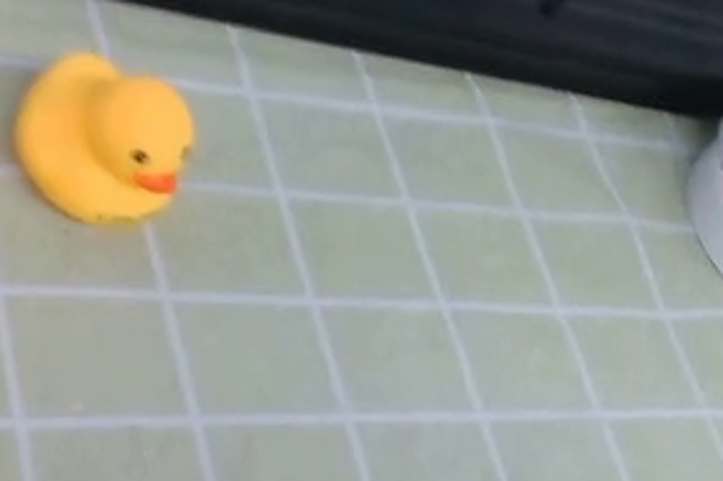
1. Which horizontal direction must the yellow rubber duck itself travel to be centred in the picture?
Right.
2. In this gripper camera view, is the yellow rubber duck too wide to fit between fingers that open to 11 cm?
No.
